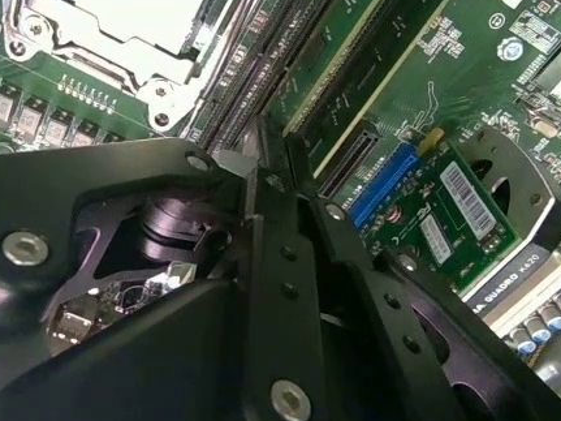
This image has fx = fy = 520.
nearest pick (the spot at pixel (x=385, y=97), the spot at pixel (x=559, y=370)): the spot at pixel (x=385, y=97)
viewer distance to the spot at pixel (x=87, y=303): 231 mm
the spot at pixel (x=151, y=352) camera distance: 72 mm
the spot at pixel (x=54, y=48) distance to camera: 167 mm
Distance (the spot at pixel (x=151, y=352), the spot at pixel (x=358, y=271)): 49 mm
